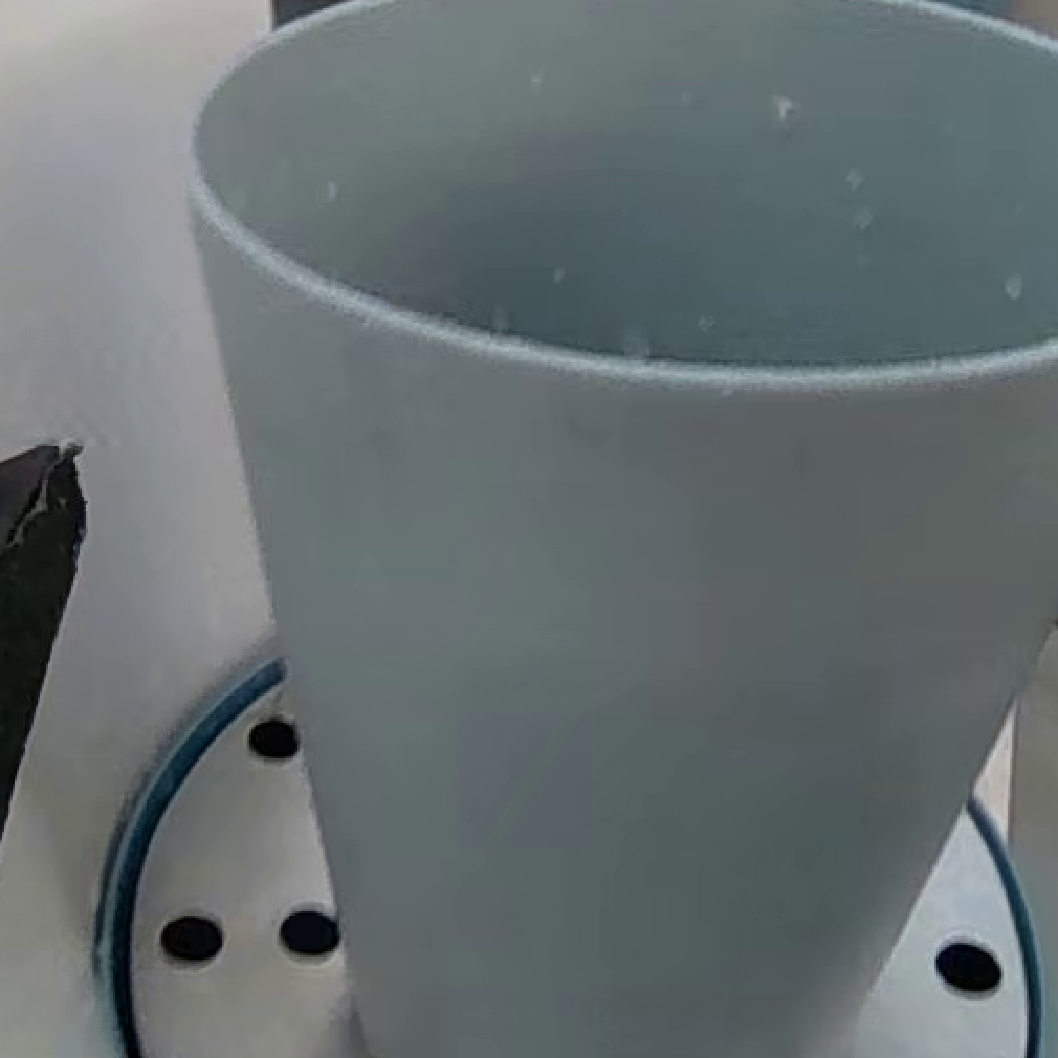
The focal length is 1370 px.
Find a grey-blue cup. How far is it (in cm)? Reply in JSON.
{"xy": [721, 260], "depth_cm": 14.1}
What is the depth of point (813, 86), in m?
0.129
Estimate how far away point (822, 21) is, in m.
0.126
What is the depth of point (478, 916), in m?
0.116
